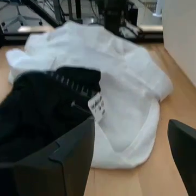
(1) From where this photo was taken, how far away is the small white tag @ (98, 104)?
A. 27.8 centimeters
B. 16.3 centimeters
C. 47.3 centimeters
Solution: A
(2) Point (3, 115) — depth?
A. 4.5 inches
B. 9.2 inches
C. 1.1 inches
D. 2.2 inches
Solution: B
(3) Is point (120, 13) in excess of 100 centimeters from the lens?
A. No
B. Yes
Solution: A
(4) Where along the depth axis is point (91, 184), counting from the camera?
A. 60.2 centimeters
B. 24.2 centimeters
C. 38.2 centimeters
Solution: B
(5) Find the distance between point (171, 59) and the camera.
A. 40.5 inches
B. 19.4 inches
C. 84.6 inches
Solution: B
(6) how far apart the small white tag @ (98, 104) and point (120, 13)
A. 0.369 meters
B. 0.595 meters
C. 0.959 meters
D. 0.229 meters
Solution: A
